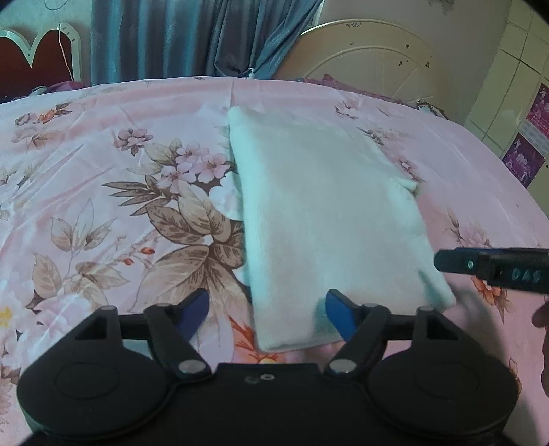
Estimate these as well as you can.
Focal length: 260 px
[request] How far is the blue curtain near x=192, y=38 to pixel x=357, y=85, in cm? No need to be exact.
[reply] approximately 114cm
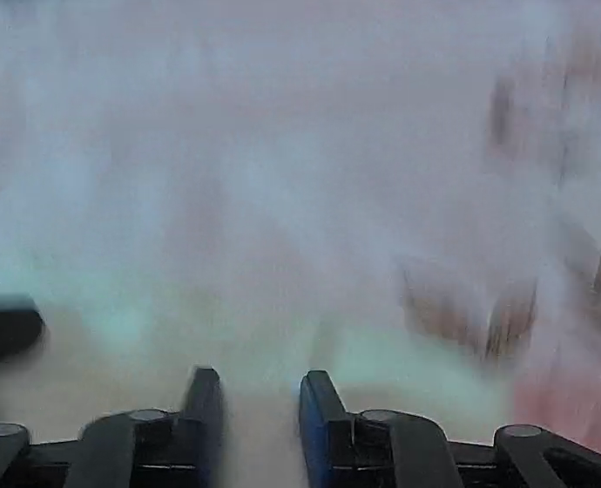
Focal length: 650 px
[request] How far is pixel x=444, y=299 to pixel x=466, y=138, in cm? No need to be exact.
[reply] approximately 8cm
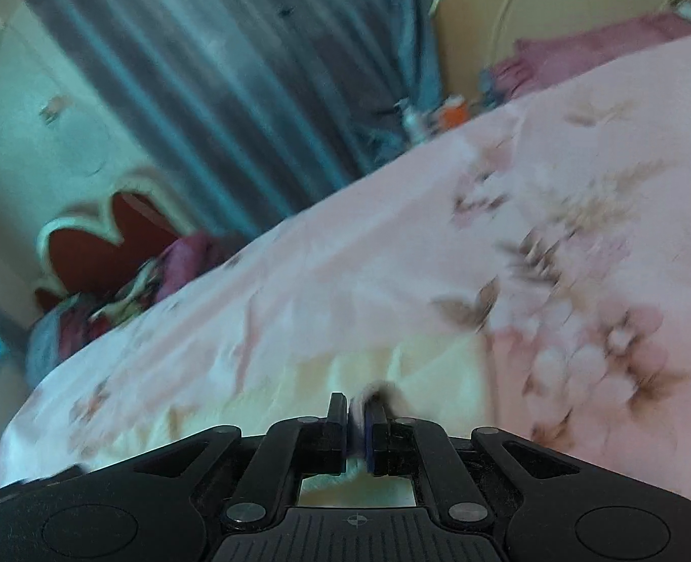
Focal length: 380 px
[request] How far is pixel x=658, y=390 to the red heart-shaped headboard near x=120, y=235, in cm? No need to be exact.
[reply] approximately 199cm
